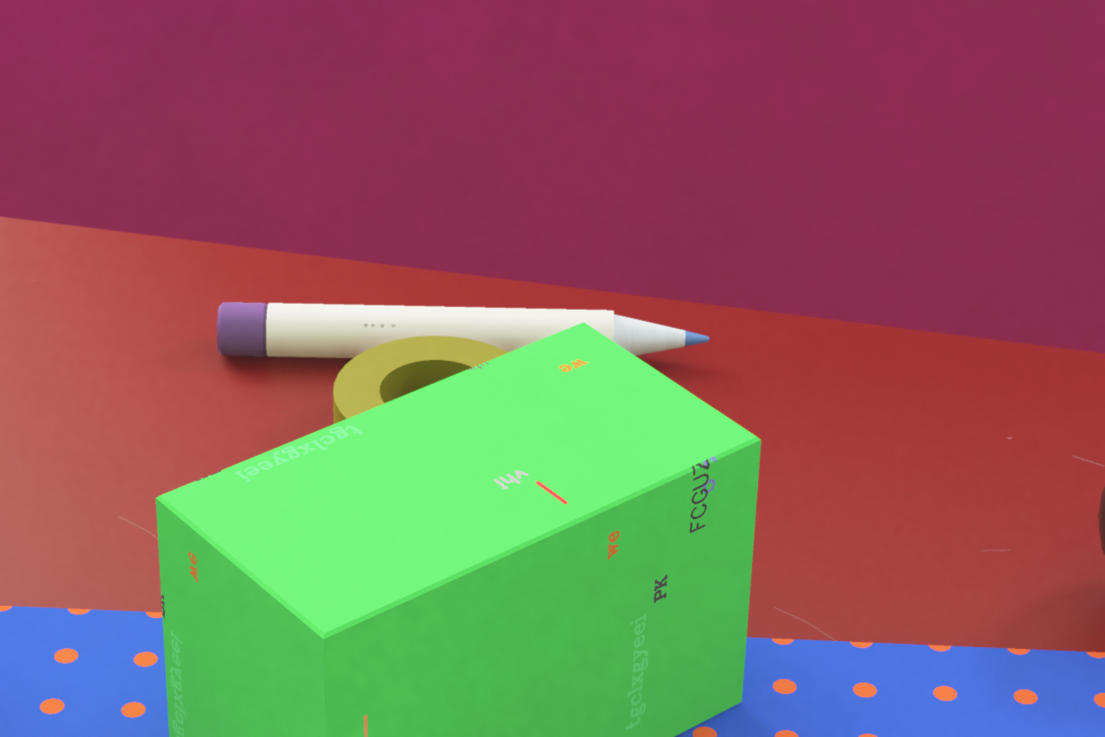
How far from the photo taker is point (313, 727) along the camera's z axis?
0.68m

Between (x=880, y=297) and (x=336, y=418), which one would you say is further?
(x=880, y=297)

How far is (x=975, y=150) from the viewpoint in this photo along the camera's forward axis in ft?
3.80

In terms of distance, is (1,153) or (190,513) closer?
(190,513)

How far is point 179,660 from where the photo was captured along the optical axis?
72.7 centimetres

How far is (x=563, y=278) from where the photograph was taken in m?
1.23

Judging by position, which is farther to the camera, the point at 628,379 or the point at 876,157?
the point at 876,157

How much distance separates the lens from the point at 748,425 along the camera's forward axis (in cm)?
89.1

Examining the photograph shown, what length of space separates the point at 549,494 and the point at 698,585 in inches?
2.13

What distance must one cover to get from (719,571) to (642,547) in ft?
0.10

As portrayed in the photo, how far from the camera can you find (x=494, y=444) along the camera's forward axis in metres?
0.73

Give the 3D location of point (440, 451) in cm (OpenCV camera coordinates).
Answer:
(-2.7, 2.0, 72.5)

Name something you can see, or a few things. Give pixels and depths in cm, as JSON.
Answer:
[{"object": "marker", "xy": [406, 322], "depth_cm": 90.7}]

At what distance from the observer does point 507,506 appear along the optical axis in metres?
0.71

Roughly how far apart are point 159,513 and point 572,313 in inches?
9.03

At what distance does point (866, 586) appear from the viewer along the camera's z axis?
0.83 meters

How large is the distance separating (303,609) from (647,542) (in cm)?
9.3

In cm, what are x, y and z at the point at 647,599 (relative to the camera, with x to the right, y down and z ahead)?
(2.3, 5.5, 73.3)
